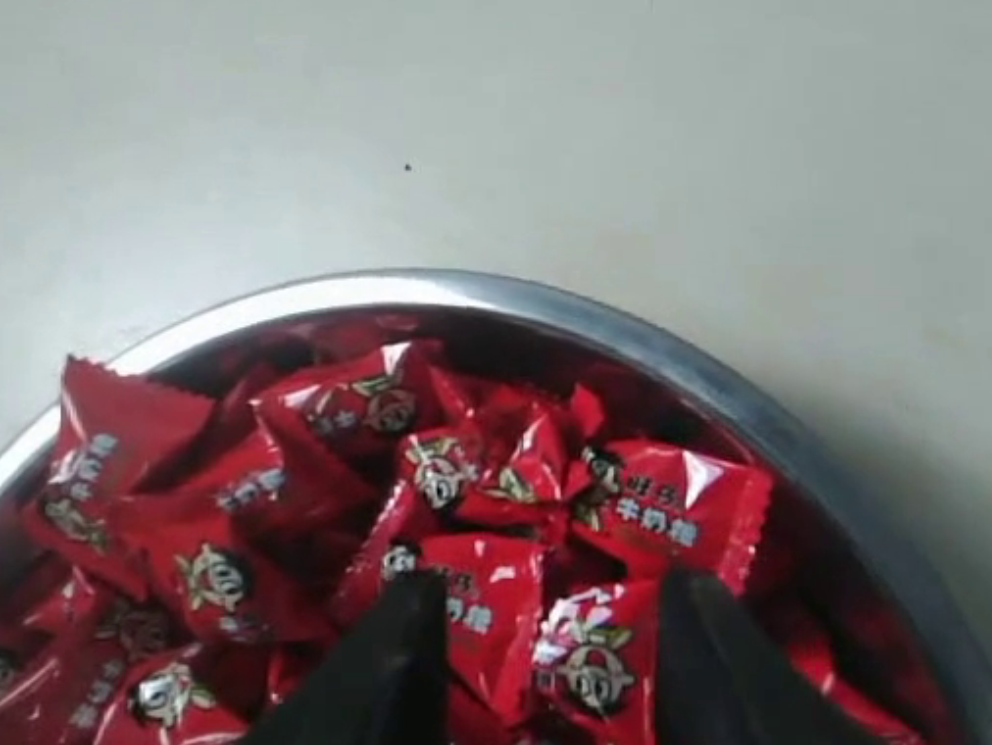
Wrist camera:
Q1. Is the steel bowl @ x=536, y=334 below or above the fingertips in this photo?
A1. above

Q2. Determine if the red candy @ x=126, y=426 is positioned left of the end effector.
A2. yes

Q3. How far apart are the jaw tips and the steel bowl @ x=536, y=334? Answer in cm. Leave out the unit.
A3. 6.6

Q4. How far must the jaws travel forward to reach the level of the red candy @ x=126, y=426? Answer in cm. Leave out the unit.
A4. 7.4

